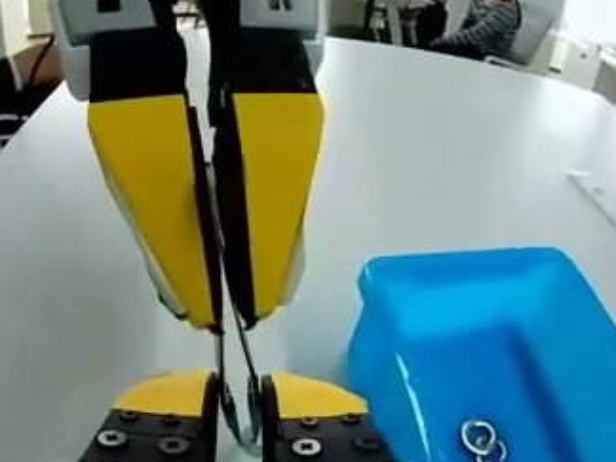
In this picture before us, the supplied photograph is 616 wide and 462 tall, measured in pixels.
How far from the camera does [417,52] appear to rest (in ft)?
2.266

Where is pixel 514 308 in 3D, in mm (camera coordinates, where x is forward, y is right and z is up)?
(197, 114, -44)

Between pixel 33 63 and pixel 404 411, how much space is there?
3.520ft

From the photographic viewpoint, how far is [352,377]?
172mm

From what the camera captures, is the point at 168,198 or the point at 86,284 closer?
the point at 168,198

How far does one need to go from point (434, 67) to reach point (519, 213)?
41.6 cm

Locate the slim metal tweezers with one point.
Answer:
(250, 386)

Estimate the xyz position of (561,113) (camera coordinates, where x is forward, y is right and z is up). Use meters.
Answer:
(0.579, 0.452, 0.187)

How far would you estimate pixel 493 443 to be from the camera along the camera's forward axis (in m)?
0.148

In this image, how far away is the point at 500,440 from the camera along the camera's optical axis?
0.151 meters

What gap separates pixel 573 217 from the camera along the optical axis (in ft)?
1.034

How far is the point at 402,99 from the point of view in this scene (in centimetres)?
46.3

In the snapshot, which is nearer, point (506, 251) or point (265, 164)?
point (265, 164)

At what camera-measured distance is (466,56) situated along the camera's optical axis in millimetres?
1855

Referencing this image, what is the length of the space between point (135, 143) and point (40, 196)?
215 mm

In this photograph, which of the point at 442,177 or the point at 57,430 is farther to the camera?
the point at 442,177

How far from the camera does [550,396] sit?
16.8 cm

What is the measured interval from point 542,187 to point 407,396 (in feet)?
1.039
